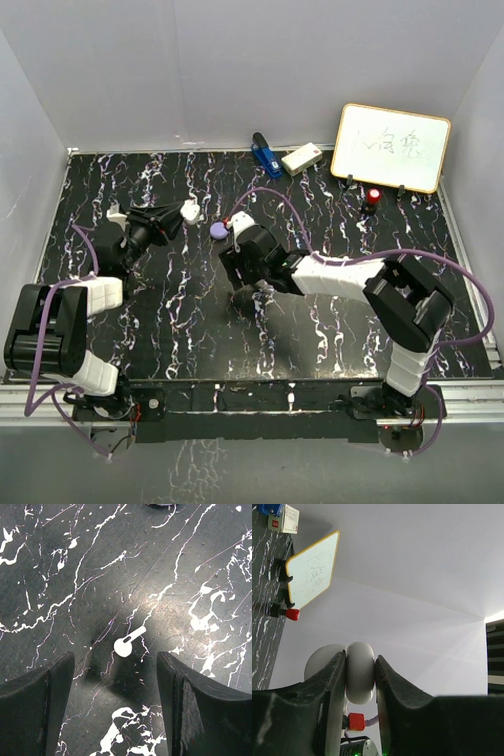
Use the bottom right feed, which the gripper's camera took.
Find the depth of the case near 360,672. I need it in mm. Just the number. -> 130
which is nearer, point 332,607 or point 493,643 -> point 332,607
From where this photo was taken, how far away is point 413,588 in mm? Just the number. -> 913
How distant is the case near 360,672 from point 478,676 in mm? Just the number. -> 1007
Does point 344,557 lie beyond 1000 millimetres of the camera? -> No
Give the 3D distance separating point 344,557 and point 371,623. I need it in mm. Just the number. -> 301
From this vantage point, how far off is point 478,676 in mm? Just the number. -> 993
